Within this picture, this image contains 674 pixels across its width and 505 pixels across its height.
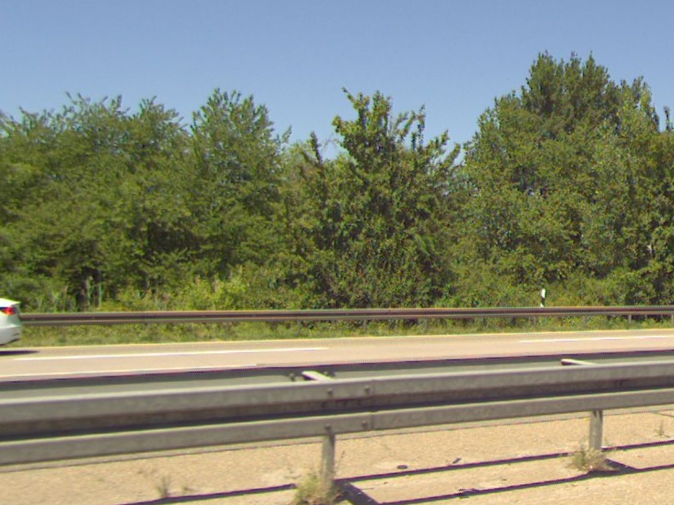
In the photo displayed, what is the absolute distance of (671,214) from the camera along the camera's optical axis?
34.4 meters

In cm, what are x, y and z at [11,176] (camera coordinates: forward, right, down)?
(2885, -953, -222)

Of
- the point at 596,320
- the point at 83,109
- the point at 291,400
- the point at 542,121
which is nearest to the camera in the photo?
the point at 291,400

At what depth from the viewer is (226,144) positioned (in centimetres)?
5495

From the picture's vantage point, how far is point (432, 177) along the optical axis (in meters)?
30.4

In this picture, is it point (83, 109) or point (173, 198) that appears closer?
point (173, 198)

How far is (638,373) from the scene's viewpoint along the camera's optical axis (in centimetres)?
581

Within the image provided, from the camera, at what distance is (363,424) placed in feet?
16.6

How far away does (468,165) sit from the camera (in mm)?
58171

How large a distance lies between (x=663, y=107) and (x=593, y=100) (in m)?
27.2

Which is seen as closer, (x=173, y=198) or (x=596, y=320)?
(x=596, y=320)

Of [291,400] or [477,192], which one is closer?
[291,400]

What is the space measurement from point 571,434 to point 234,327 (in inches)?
751

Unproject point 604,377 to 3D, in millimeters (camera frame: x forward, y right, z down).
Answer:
(5743, 1826, 829)

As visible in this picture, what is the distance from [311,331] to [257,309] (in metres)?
1.59

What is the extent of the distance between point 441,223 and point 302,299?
5.45m

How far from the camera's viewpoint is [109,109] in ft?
187

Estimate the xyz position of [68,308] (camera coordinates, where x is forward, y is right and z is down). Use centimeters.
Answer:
(1996, -549, 114)

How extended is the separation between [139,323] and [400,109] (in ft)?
35.7

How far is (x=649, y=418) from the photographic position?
778 cm

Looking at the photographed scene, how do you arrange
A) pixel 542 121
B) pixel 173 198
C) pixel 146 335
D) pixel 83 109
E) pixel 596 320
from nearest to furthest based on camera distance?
pixel 146 335 < pixel 596 320 < pixel 173 198 < pixel 83 109 < pixel 542 121

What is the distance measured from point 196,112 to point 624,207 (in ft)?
95.5

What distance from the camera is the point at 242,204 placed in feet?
178
